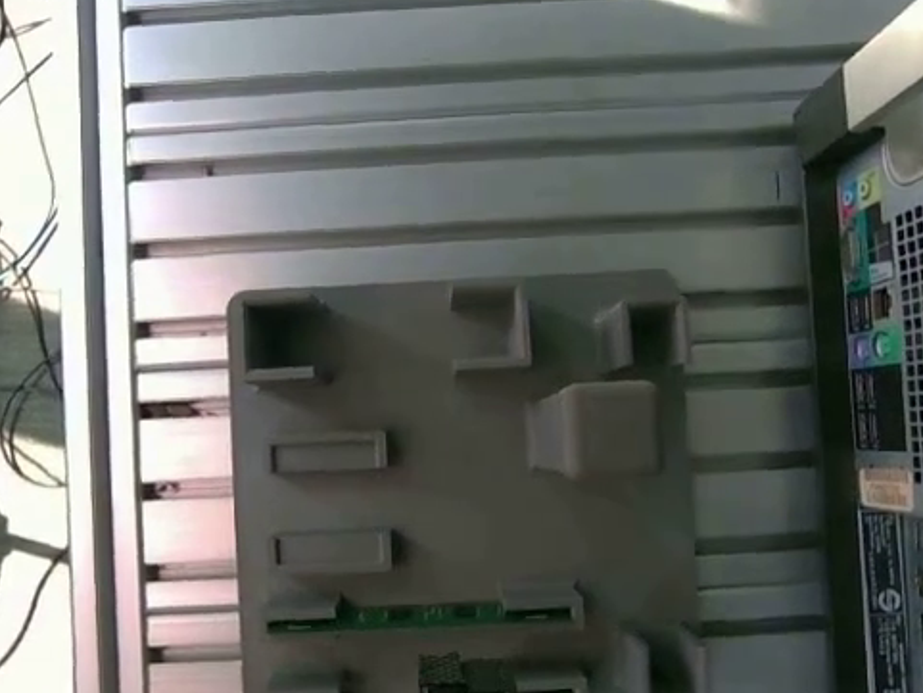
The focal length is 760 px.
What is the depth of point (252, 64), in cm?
37.8
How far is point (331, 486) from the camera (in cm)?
36.2
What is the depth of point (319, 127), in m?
0.376
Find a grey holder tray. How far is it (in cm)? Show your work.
Position in the image: (463, 475)
Edges: (237, 516), (689, 493)
Apparent size = √((689 − 237)² + (516 − 493)²) = 453 px
True size ≈ 21.6 cm
Depth = focal length × true size ÷ apparent size = 760 × 21.6 ÷ 453 = 36.2 cm
